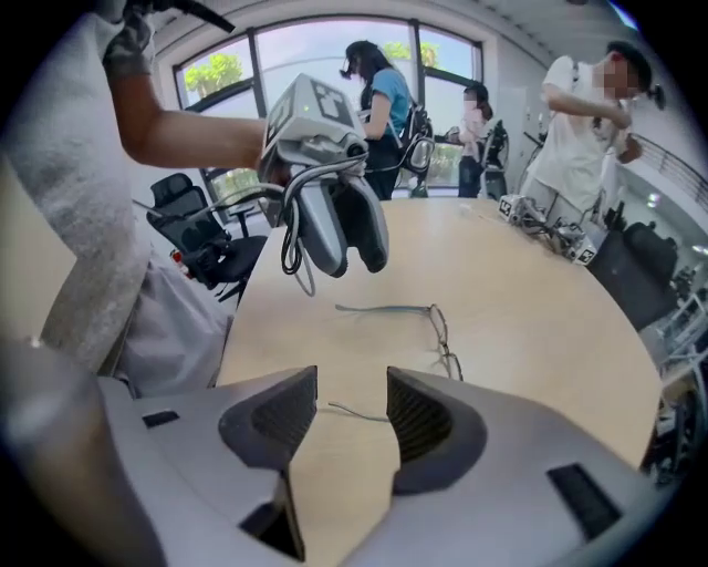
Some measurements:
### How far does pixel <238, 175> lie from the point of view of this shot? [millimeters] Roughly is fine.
1697 mm

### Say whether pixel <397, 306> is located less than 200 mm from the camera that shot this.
no

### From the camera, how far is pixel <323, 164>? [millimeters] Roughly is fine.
134 mm

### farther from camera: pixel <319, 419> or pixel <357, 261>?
pixel <357, 261>

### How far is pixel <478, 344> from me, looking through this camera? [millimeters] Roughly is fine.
205 mm

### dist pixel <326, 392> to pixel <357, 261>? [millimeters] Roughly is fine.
260 mm

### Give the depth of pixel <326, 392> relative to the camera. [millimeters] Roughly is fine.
189 mm

